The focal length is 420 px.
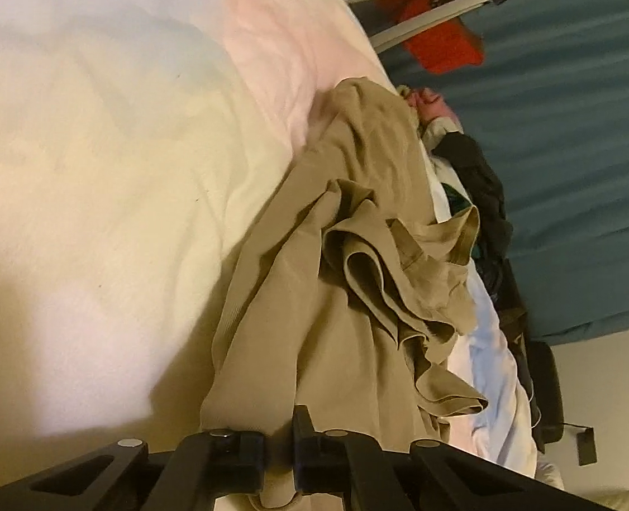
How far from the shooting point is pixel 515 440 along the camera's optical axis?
66.2 cm

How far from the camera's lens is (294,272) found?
0.179 metres

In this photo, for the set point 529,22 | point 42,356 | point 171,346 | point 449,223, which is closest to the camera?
point 42,356

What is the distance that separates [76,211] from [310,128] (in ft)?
0.701

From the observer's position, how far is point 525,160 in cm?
153.2

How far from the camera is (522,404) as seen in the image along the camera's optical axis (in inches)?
30.04

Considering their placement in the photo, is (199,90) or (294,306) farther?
(199,90)

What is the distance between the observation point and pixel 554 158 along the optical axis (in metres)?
1.481

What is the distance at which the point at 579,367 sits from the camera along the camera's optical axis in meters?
1.805

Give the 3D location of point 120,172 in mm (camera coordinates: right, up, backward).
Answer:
(-70, 32, -140)

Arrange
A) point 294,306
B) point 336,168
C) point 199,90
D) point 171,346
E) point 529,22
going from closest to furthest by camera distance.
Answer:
point 171,346, point 294,306, point 199,90, point 336,168, point 529,22

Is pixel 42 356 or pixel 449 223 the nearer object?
pixel 42 356

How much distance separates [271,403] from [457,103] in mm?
1609

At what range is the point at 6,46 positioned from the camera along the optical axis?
105 mm

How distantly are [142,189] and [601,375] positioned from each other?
2239 millimetres

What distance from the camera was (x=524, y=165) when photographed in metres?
1.544

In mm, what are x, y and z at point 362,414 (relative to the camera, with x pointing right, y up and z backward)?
(25, -77, -194)

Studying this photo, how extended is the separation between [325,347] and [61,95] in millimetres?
153

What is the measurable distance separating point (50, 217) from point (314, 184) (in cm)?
16.2

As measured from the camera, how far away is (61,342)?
0.104 metres

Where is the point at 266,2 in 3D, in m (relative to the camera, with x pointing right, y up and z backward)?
(-0.035, 0.218, -0.308)

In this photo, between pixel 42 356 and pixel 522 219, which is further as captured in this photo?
pixel 522 219

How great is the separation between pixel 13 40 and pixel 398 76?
5.051 feet
